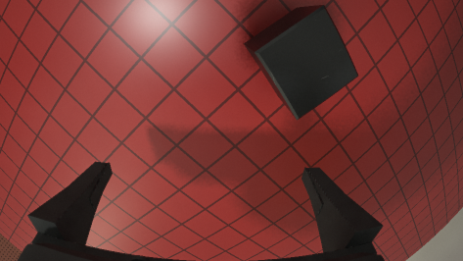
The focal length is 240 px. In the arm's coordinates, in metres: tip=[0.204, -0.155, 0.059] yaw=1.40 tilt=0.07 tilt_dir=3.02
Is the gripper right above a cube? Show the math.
Cube: at (303, 58)
Going straight down, the gripper lands at: (208, 123)
Error right in the image: about 0.043 m
Error up in the image: about 0.051 m
Image right, in the arm's axes = (cos(yaw), sin(yaw)) = (cos(1.40), sin(1.40)) = (0.170, 0.985)
Image up, in the arm's axes = (-sin(yaw), cos(yaw)) = (-0.985, 0.170)
Move = error right * image right + error up * image up = 0.043 * (0.170, 0.985) + 0.051 * (-0.985, 0.170) = (-0.043, 0.051) m
Target = tip + move = (0.204, -0.155) + (-0.043, 0.051) = (0.161, -0.104) m
Distance to move = sqrt((-0.043)^2 + 0.051^2) = 0.067 m
Lined up (within 0.02 m)? 0.067 >= 0.02, so no
